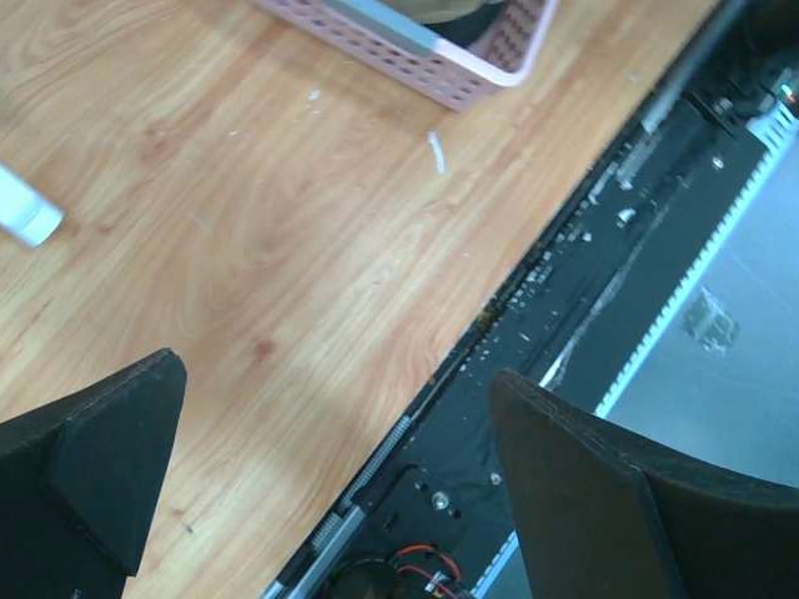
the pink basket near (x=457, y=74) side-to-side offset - Right by 83 mm.
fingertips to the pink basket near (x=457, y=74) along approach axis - 286 mm.
